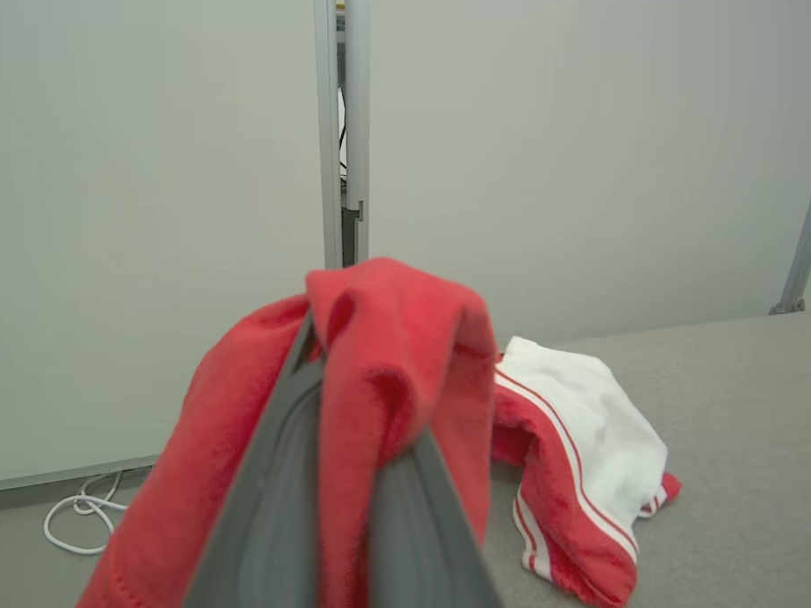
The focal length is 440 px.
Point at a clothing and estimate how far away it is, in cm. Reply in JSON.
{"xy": [574, 433], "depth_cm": 26.3}
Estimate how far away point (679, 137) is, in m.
0.796
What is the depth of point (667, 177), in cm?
82.2
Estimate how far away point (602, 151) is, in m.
0.771
